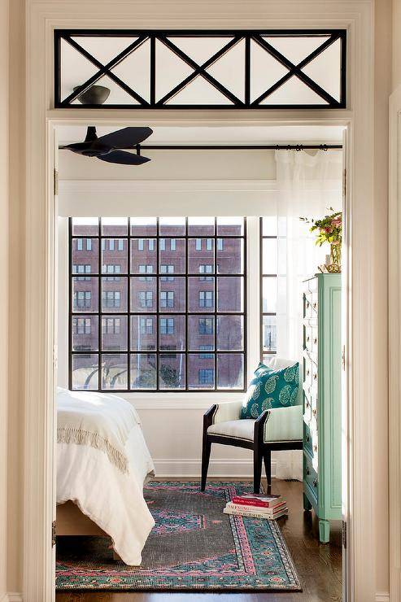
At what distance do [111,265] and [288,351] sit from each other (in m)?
1.74

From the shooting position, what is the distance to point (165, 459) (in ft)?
18.2

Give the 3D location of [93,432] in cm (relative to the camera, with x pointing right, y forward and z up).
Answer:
(-58, 354, -72)

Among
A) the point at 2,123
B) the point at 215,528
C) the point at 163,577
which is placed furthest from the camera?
the point at 215,528

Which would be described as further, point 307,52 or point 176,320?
point 176,320

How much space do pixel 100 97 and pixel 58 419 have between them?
1.74 metres

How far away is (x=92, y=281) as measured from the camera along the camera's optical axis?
575 centimetres

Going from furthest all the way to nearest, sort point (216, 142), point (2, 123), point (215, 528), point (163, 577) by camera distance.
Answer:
point (216, 142)
point (215, 528)
point (163, 577)
point (2, 123)

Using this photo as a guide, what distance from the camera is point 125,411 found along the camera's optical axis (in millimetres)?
4297

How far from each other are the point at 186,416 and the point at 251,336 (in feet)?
2.96

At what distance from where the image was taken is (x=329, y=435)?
379cm

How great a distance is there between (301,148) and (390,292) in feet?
9.73

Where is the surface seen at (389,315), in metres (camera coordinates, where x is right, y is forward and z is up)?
(0.82, 2.79, -0.06)

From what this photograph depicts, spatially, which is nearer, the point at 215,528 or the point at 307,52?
the point at 307,52

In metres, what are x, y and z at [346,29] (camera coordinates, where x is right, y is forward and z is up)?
(0.64, 2.82, 1.18)

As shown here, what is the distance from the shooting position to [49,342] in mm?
2801

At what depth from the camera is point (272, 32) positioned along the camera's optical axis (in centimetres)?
280

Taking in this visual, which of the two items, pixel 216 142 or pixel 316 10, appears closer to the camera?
pixel 316 10

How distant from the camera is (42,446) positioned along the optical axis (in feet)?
9.09

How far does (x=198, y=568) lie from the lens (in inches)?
135

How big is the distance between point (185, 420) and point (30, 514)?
289 cm

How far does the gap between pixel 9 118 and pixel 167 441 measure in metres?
3.46

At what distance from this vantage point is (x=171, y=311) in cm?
574
